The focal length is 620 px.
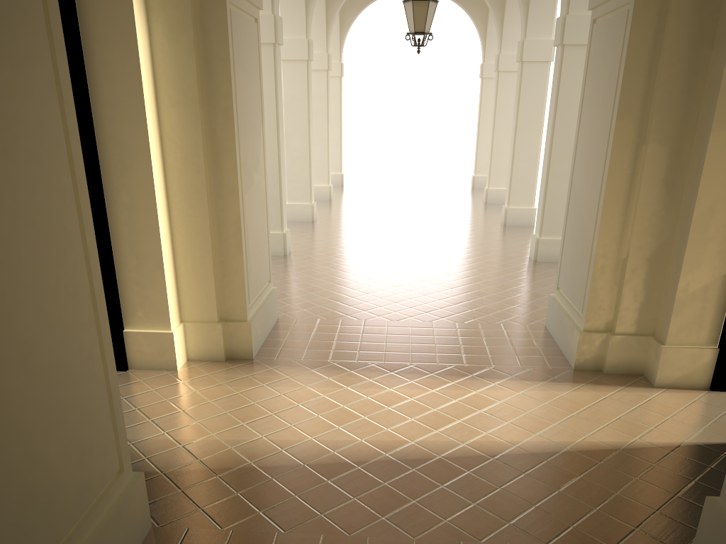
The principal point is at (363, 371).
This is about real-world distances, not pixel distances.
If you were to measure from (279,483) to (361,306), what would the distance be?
4549 mm

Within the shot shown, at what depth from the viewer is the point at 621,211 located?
240 inches

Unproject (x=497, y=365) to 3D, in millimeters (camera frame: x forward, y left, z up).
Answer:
(6799, -1471, 64)

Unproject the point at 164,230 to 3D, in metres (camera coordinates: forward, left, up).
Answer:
(6.15, 1.97, 1.39)

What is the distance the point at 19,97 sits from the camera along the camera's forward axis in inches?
104

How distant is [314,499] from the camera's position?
4431mm

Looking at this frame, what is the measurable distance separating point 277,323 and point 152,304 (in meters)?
2.00

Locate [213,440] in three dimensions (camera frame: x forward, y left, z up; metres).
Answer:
(5.20, 1.25, -0.59)

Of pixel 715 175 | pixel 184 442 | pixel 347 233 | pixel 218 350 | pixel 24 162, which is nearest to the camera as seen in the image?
pixel 24 162

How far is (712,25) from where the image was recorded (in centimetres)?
535

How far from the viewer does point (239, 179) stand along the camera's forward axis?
6.24 m

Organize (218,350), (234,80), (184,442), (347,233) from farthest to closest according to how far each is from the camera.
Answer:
(347,233), (218,350), (234,80), (184,442)

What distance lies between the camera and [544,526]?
4.17 meters

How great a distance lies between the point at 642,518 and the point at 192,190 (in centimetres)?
496

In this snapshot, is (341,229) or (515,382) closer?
(515,382)

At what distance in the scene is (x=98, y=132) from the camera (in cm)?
572

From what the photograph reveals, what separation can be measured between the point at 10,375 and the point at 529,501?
132 inches

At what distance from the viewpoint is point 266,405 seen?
19.1 feet

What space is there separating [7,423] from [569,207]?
21.1 ft

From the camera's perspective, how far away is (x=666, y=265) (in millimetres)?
6164

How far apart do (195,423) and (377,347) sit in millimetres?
2540

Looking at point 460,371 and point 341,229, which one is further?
point 341,229

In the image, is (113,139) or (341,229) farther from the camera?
(341,229)
